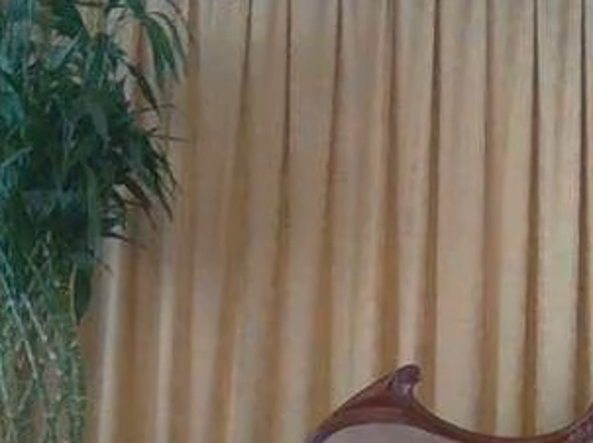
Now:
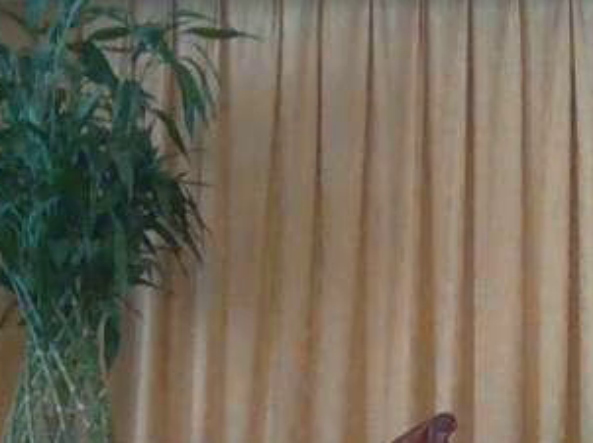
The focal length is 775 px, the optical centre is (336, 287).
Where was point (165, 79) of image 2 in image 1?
[136, 34]
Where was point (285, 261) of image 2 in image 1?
[253, 220]
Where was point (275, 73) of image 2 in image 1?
[245, 33]
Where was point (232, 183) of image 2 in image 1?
[201, 142]
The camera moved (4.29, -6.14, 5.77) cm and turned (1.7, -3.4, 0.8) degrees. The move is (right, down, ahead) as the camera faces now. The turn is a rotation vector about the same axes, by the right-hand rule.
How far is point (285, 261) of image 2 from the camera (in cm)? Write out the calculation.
In image 1: (253, 220)
Lens distortion: small
Without the rotation = (253, 220) rotated by (-1.7, 3.4, -0.8) degrees = (299, 244)
Shift in y = 244 - 261 = -17 px
Pixels from centre = 244 - 287 = -43 px
Depth = (focal length · move down - pixels from centre · move ahead) / shift = (775 · (-6.14) - (-43) · 5.77) / (-17) = (-4758.5 - (-248.11)) / (-17) = -4510.39 / (-17) = 265.3 cm
